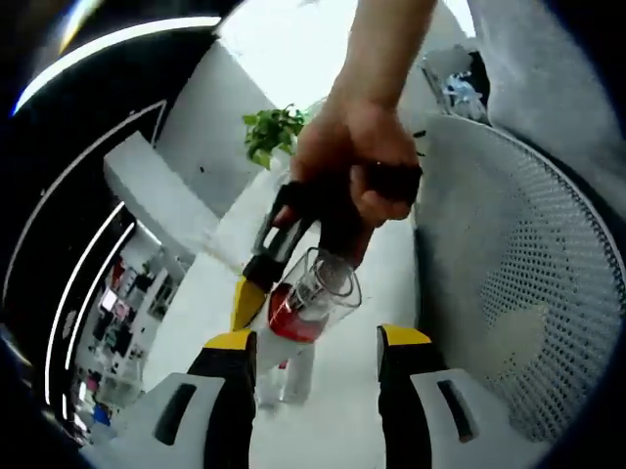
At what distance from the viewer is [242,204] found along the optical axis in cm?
114.4

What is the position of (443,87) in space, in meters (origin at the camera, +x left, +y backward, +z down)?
(-0.929, -1.016, -1.083)

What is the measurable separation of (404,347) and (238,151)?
300.2 cm

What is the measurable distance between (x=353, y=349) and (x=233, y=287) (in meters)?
0.39

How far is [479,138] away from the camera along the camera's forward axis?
4.16 inches

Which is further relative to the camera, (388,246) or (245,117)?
(245,117)

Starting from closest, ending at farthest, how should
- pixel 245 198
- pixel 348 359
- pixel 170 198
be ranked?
pixel 348 359 < pixel 245 198 < pixel 170 198

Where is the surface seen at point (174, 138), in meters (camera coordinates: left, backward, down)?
(2.351, -2.561, -1.601)

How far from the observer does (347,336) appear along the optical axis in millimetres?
228

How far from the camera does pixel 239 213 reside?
102.7cm

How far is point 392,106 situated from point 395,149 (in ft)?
0.11

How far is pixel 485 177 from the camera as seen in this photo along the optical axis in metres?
0.11

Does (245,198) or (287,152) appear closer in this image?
(287,152)

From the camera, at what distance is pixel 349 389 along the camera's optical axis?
0.578ft

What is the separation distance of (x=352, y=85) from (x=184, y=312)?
855mm

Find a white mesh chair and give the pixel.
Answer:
[509,292]

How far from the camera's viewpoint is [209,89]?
195.4 centimetres

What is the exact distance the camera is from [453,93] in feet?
3.10

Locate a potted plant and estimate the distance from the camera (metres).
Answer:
(274, 132), 0.941 metres
